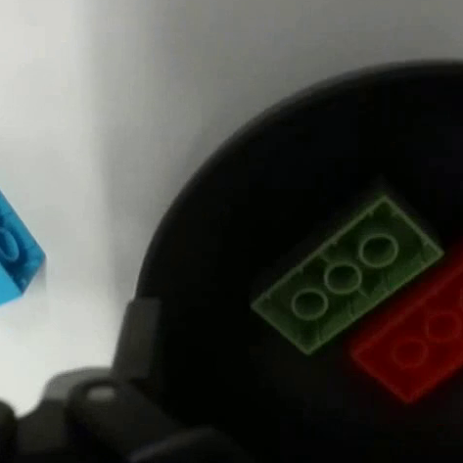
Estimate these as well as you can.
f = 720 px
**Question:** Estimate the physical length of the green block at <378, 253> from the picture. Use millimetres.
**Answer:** ~62 millimetres

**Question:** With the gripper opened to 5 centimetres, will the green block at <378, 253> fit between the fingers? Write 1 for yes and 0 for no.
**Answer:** 1

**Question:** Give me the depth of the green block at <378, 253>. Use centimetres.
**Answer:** ~25 centimetres

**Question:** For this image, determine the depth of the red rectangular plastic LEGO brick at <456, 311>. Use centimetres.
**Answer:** ~25 centimetres

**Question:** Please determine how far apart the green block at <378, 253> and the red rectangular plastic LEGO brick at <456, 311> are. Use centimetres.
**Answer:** ~4 centimetres

